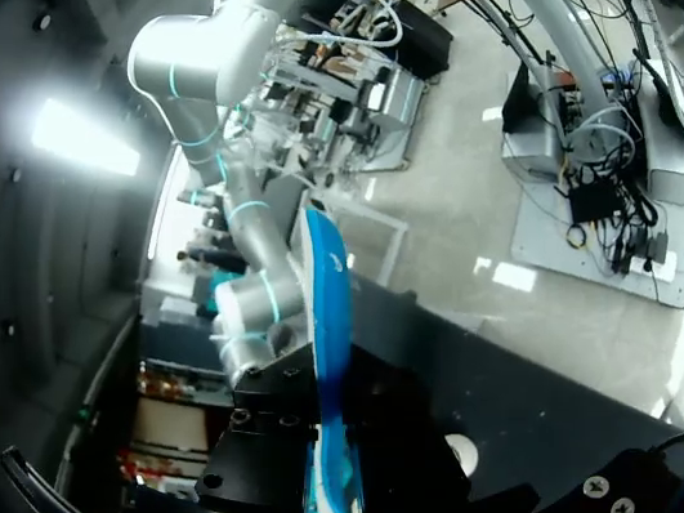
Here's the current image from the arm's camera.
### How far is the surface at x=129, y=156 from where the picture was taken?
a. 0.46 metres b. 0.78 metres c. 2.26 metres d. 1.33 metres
c

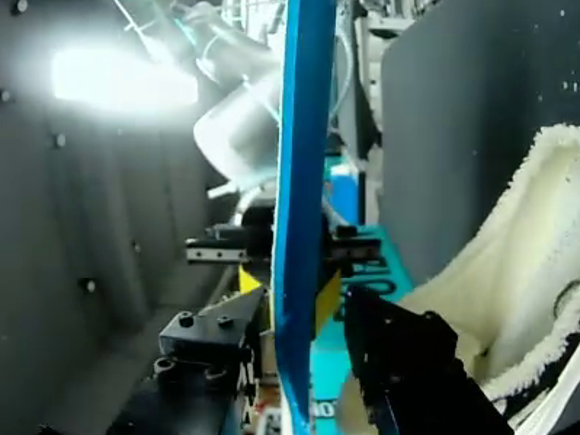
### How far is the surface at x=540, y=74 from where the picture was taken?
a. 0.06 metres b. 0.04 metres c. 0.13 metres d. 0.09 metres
c

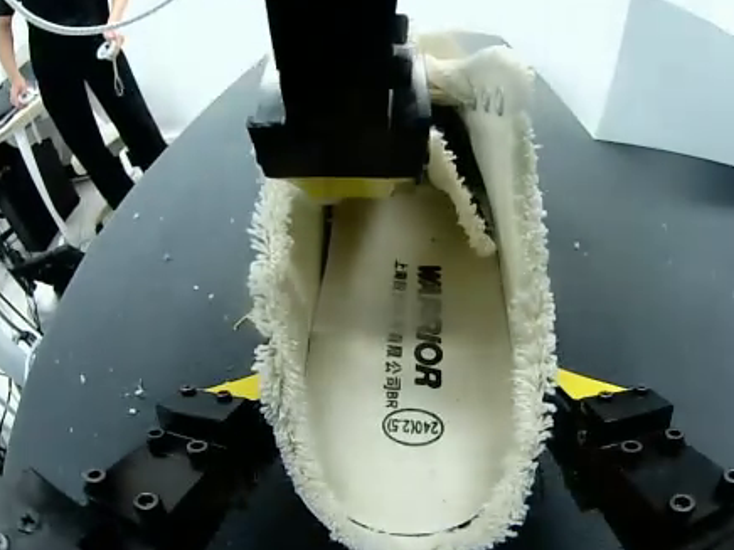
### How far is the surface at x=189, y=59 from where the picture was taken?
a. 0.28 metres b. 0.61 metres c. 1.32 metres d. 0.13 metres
c

